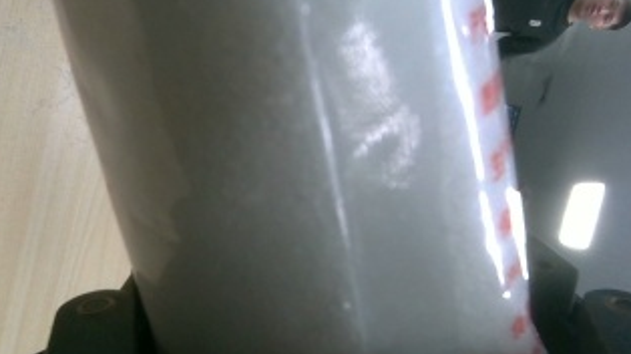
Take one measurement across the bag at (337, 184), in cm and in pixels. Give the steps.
Actual span ≈ 6.2 cm
Opposite edges: (117, 219), (512, 158)
Span in pixels = √((512 − 117)² + (219 − 158)²) = 400 px
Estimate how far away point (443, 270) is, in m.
0.066
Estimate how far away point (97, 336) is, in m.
0.066
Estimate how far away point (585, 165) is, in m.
2.161
